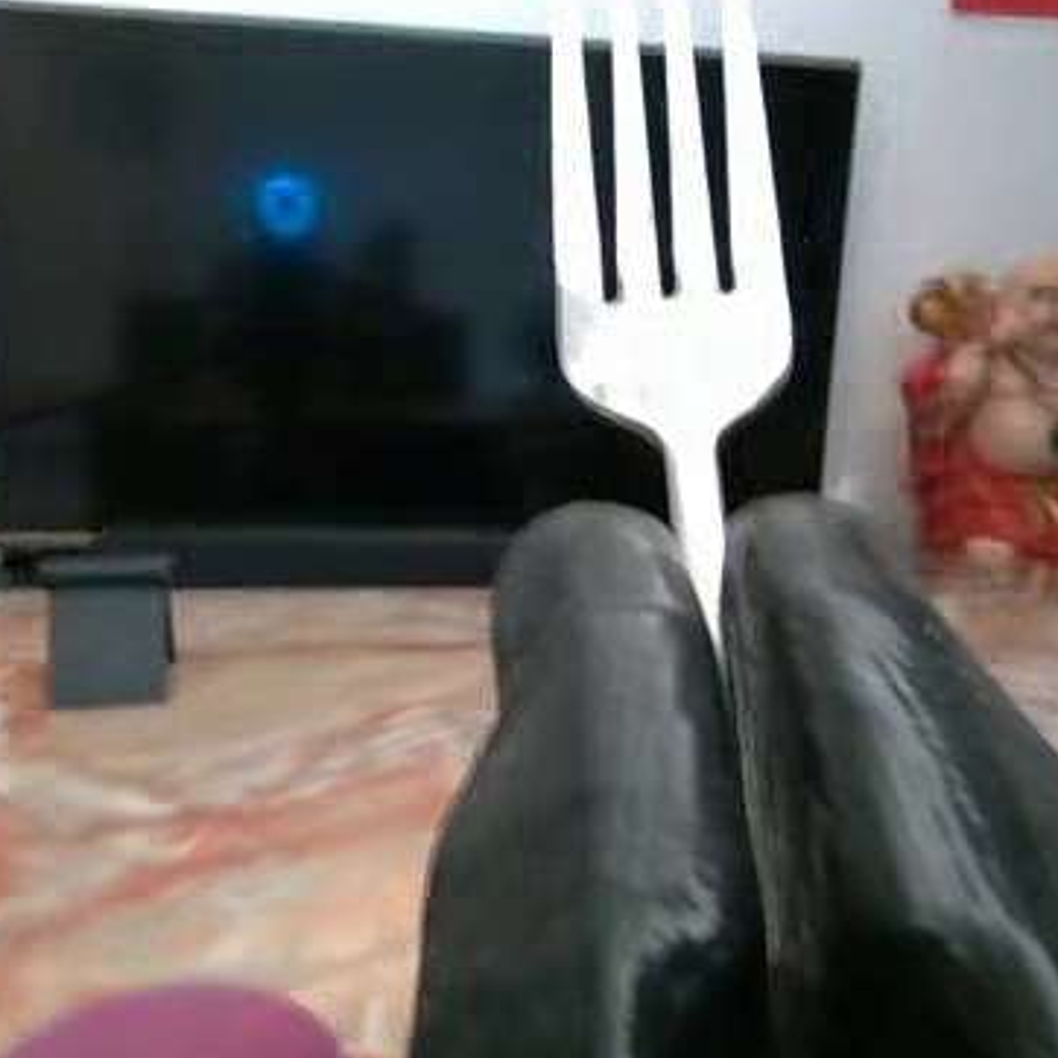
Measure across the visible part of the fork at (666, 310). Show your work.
True size ≈ 2.5 cm
Edges: (560, 316), (788, 304)
Apparent size = sqrt((788 - 560)^2 + (316 - 304)^2) = 228 px
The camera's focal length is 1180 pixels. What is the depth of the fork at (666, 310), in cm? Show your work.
Depth = focal length * true size / apparent size = 1180 * 2.5 / 228 = 12.9 cm
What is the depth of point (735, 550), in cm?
9.1
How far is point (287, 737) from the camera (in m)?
0.637
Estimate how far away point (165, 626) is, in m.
0.693
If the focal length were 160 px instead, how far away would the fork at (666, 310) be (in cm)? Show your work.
Depth = focal length * true size / apparent size = 160 * 2.5 / 228 = 1.8 cm
